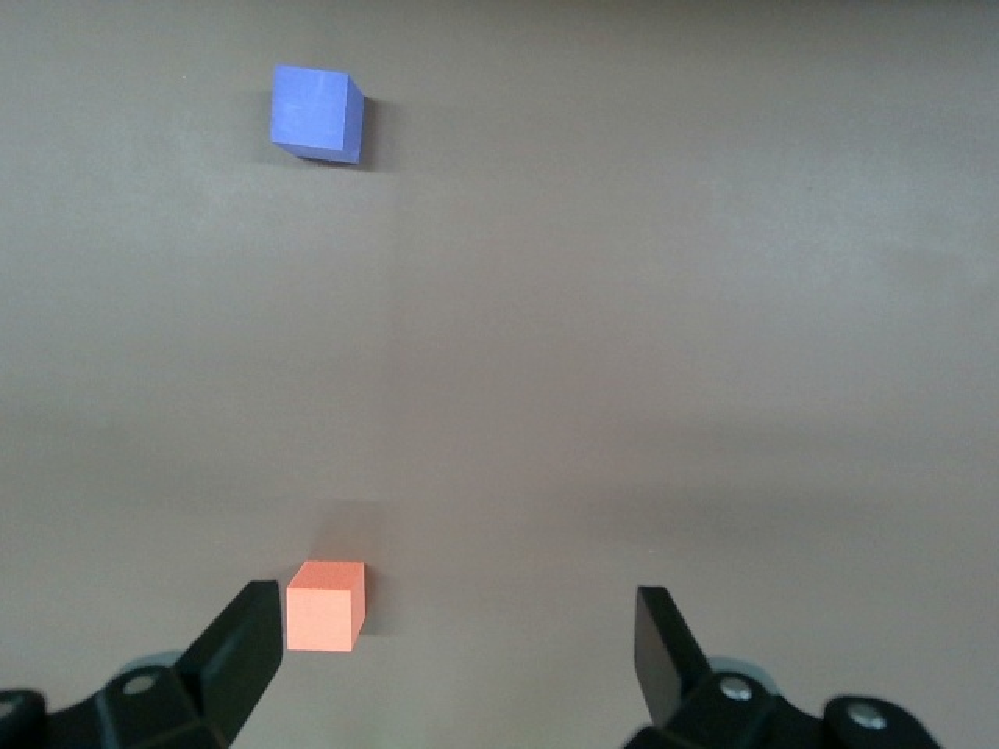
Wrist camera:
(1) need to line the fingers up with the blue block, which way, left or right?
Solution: Left
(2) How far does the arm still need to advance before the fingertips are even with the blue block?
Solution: 351 millimeters
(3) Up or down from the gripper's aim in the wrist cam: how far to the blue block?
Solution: Up 240 millimeters
